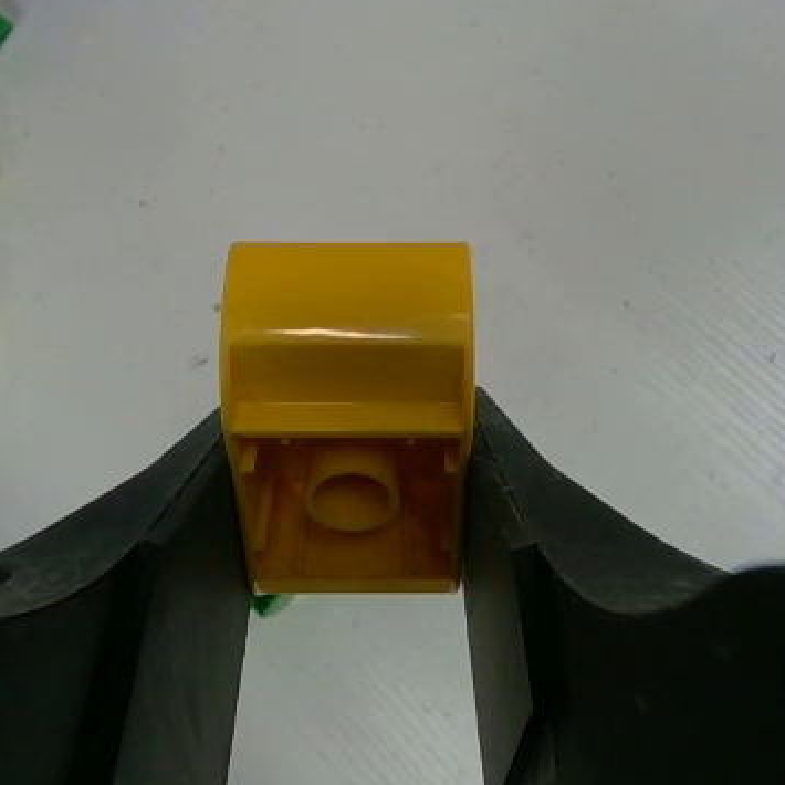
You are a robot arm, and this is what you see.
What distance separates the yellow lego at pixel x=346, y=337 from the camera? 10.9 centimetres.
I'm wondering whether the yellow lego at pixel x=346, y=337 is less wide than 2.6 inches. Yep.
